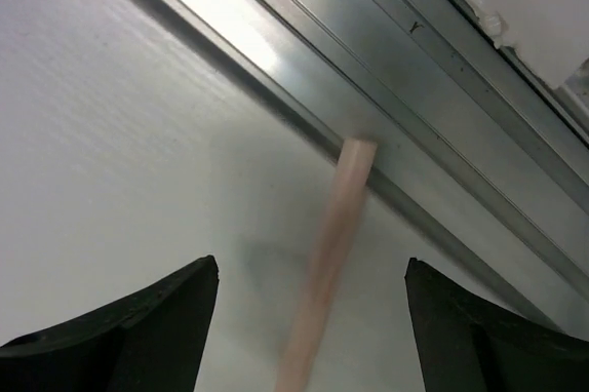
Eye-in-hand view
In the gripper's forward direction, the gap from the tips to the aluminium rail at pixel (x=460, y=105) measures 4.9 cm.
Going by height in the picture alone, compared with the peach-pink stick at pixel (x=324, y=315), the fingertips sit higher.
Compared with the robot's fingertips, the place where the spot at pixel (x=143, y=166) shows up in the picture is higher.
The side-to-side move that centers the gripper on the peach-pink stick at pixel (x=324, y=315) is 0.4 cm right.
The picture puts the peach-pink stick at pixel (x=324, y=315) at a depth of 18.6 cm.
